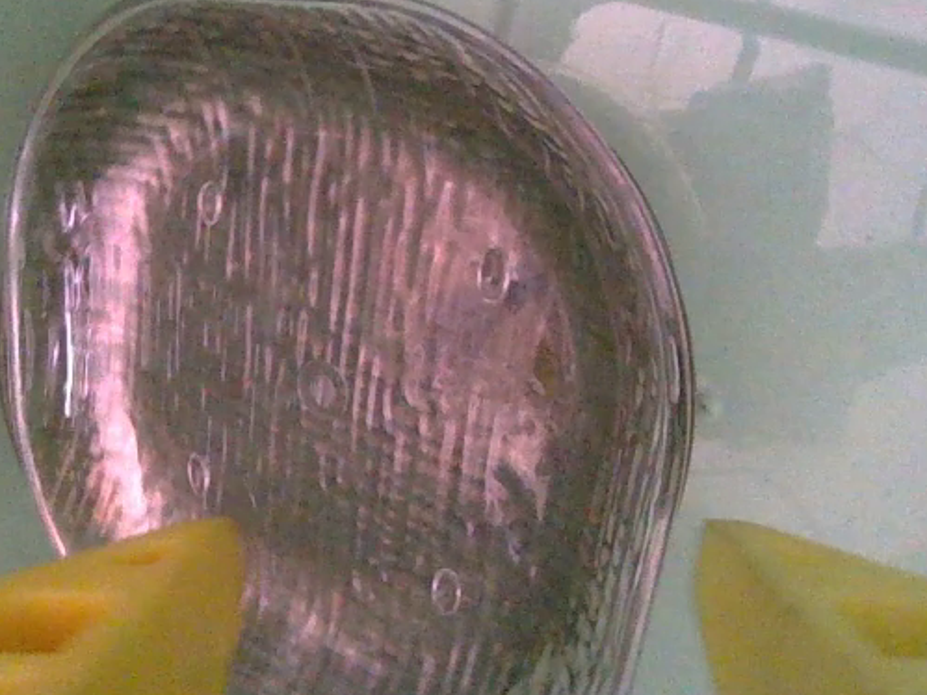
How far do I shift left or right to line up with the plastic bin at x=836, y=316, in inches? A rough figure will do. right 3 in
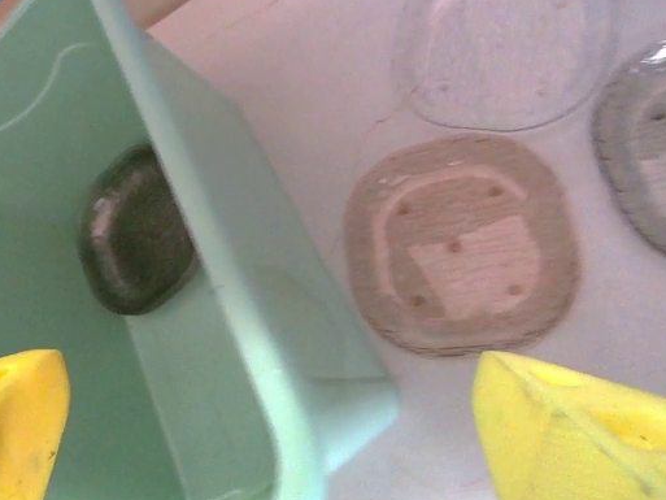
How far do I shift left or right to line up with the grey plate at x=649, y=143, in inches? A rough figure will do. right 9 in
